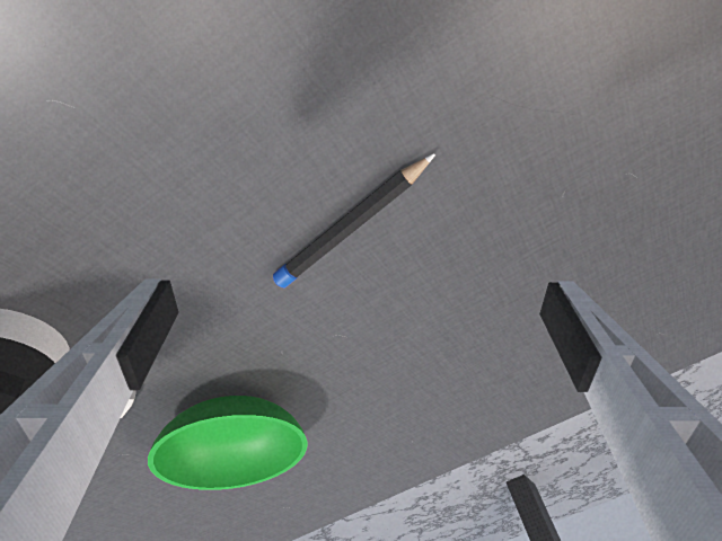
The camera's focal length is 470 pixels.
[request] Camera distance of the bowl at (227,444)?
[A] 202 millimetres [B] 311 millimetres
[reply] B
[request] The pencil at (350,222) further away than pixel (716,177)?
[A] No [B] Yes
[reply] A
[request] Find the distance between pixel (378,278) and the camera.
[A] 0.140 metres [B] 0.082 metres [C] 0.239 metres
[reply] C
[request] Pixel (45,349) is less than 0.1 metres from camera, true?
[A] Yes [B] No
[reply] B
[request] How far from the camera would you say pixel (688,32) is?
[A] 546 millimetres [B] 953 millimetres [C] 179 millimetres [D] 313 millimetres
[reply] C
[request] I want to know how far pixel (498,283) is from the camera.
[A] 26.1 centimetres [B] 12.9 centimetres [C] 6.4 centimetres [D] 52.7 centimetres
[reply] A
